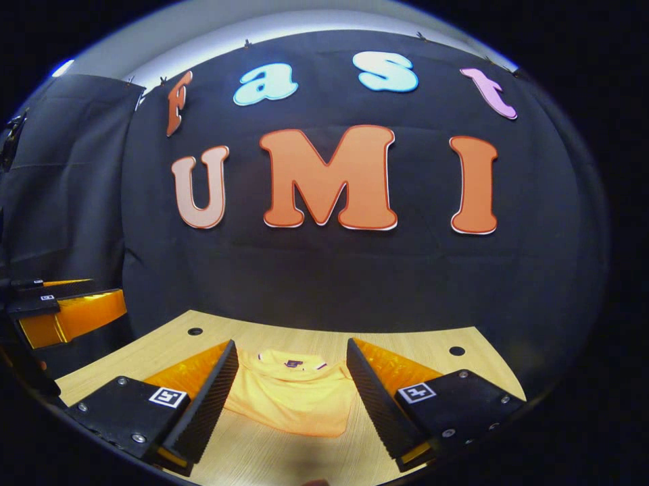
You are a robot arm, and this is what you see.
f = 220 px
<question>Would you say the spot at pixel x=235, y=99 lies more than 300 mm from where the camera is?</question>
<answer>Yep.</answer>
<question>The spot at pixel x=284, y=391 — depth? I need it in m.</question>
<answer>0.353 m.</answer>
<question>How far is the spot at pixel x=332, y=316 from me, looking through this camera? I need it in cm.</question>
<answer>63.2 cm.</answer>
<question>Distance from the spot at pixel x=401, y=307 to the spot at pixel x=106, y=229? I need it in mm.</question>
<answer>1066 mm.</answer>
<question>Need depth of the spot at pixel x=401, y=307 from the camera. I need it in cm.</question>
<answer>59.1 cm.</answer>
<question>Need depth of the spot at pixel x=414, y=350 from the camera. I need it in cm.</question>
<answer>51.0 cm.</answer>
